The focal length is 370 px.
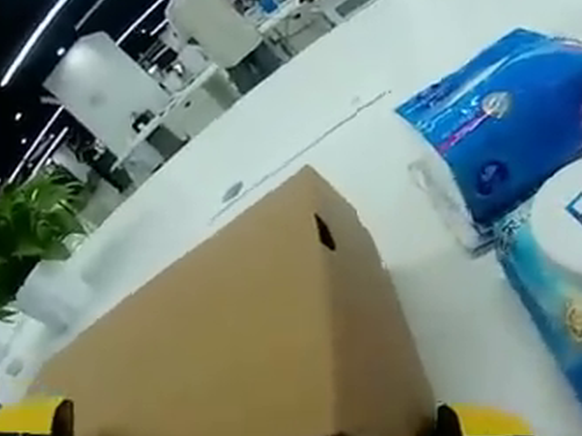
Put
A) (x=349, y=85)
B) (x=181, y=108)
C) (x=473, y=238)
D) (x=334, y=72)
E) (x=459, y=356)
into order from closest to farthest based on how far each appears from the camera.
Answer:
(x=459, y=356), (x=473, y=238), (x=349, y=85), (x=334, y=72), (x=181, y=108)

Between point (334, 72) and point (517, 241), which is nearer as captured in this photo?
point (517, 241)

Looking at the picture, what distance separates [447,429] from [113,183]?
5923 millimetres

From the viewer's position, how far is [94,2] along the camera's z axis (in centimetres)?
403.2

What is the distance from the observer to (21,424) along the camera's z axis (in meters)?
0.070

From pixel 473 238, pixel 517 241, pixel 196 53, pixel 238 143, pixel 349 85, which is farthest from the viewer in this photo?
pixel 196 53

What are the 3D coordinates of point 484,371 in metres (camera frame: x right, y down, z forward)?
(0.094, 0.070, 0.147)

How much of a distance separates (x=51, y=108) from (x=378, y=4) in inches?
233.24

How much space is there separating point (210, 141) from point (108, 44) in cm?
552.1

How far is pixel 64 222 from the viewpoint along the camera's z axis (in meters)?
0.648

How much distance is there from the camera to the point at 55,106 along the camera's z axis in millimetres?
4945

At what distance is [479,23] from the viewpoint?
398 mm

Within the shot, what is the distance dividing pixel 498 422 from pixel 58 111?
6473 millimetres

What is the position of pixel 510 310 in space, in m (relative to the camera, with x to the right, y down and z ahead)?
(0.112, 0.044, 0.159)

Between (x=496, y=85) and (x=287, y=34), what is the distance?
2.999 metres

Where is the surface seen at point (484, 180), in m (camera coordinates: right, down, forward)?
(0.105, -0.022, 0.181)

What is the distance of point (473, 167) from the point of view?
17.9 cm

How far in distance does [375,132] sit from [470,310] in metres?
0.241

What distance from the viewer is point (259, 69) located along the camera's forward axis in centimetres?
261.7

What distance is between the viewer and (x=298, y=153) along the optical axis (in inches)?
18.38

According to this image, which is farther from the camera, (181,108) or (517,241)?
(181,108)

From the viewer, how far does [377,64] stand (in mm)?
514

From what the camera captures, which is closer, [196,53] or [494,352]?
[494,352]
